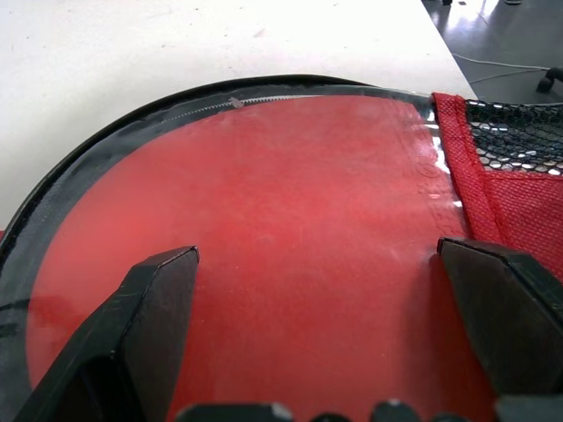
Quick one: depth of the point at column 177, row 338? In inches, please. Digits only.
3.3
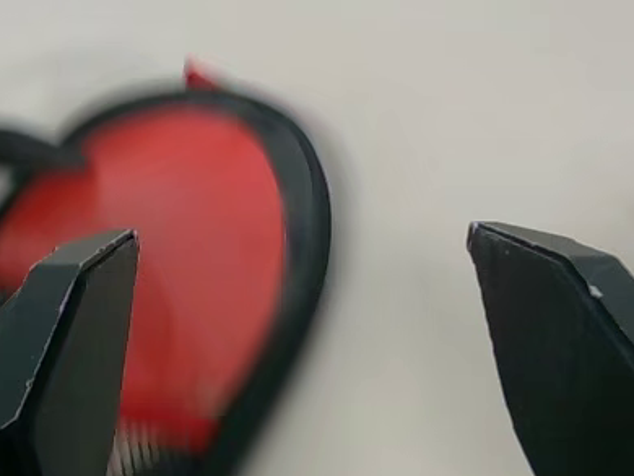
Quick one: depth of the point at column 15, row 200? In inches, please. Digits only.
11.7
